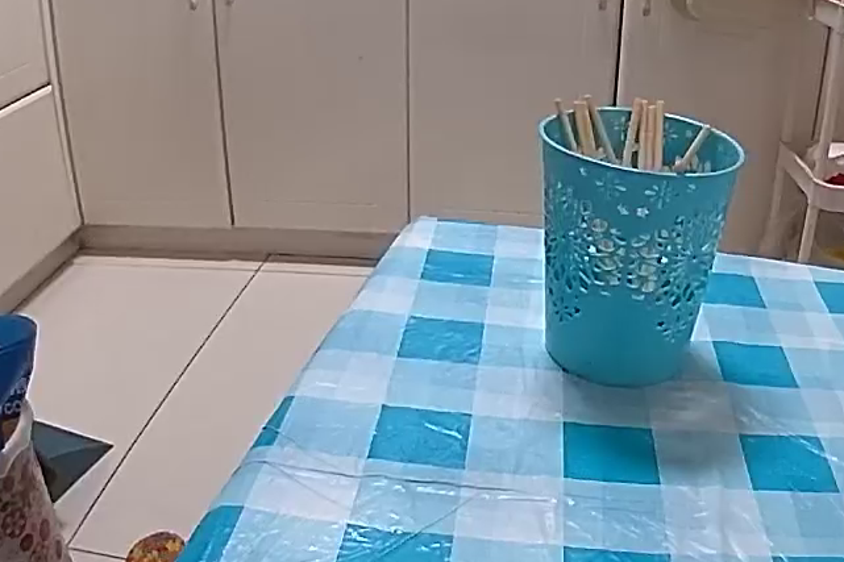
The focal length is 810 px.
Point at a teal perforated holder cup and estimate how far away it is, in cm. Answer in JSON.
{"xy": [627, 240], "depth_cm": 47.1}
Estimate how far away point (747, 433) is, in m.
0.499
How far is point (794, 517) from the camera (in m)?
0.433
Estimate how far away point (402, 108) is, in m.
1.420
